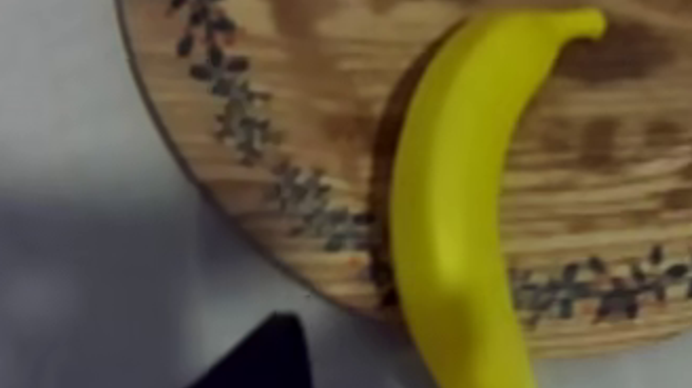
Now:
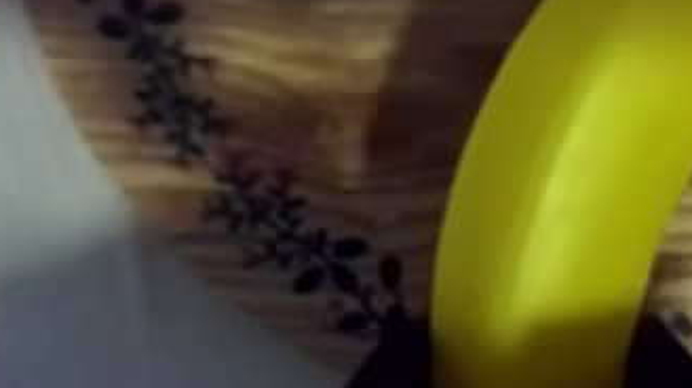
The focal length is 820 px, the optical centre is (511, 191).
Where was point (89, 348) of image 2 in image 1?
[162, 324]
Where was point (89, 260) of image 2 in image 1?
[167, 251]
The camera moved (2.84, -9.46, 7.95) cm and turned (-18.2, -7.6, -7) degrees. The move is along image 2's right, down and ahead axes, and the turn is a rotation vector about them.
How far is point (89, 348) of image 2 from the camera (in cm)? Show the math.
Same point in image 1: (162, 324)
Lens distortion: too large to triangulate
Depth ≈ 19.4 cm
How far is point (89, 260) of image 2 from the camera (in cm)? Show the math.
Same point in image 1: (167, 251)
Lens distortion: too large to triangulate
Depth ≈ 18.8 cm
